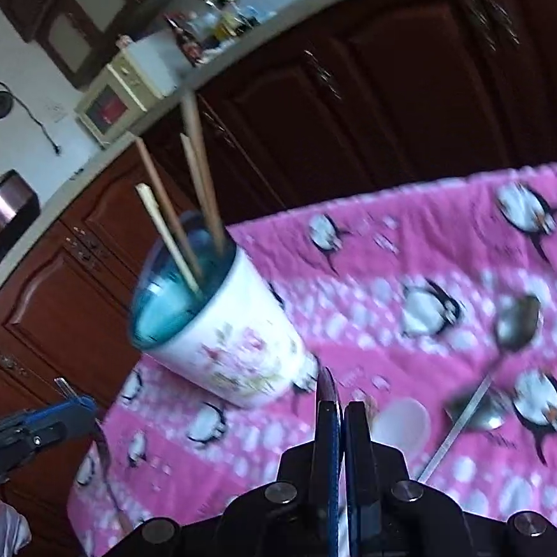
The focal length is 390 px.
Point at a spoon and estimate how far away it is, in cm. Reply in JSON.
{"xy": [517, 323], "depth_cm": 24.7}
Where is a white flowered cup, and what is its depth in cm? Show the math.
Pixel: (230, 338)
Endpoints: (182, 375), (256, 269)
Apparent span = √((256 − 182)² + (375 − 269)²) = 129 px
Actual span ≈ 10.1 cm
Distance = focal length × actual span ÷ apparent span = 390 × 10.1 ÷ 129 = 30.5 cm
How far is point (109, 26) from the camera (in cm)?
108.7
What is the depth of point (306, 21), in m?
0.722
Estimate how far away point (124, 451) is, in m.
0.396
